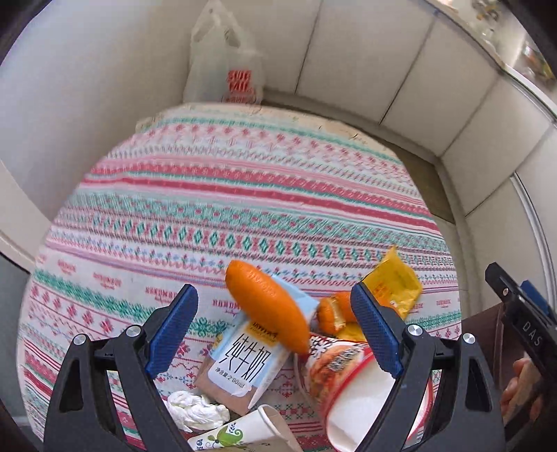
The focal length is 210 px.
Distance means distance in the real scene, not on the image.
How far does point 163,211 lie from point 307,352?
0.210 metres

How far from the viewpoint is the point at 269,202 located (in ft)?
0.844

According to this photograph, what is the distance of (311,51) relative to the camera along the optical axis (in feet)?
1.943

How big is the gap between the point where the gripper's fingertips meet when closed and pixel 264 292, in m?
0.023

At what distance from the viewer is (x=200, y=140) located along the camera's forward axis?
0.966 ft

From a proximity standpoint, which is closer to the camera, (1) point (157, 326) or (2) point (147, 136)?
(1) point (157, 326)

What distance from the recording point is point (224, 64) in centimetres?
51.7

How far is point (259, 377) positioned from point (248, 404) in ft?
0.083

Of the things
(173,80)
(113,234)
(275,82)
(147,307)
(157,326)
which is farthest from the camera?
(275,82)

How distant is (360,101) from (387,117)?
15.1cm

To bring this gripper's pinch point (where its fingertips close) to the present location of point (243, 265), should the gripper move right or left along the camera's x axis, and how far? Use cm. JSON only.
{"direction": "left", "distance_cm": 2.3}

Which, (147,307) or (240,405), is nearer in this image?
(240,405)

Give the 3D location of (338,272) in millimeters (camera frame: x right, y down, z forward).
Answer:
(71, 47, 227)

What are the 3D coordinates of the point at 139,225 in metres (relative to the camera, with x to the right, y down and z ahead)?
(-0.156, -0.005, 0.212)

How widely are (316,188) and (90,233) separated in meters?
0.303

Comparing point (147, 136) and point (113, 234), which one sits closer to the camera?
point (113, 234)

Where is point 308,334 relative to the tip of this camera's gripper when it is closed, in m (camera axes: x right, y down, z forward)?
(0.025, 0.044, 0.017)

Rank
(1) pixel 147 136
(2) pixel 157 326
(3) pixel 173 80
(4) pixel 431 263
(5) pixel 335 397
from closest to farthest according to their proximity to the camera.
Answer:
(2) pixel 157 326
(5) pixel 335 397
(4) pixel 431 263
(1) pixel 147 136
(3) pixel 173 80

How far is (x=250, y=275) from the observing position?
0.155m

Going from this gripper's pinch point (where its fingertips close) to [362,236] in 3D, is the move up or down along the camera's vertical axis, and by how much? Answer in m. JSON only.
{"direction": "up", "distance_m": 0.027}

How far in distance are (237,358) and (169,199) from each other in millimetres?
193

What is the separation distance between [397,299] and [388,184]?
202 mm

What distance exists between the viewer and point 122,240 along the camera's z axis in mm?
199

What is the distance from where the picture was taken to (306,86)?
2.419ft

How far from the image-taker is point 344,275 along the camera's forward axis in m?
0.227

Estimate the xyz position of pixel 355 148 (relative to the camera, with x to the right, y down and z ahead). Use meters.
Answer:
(0.148, -0.150, 0.355)

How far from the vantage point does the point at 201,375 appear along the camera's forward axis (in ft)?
0.434
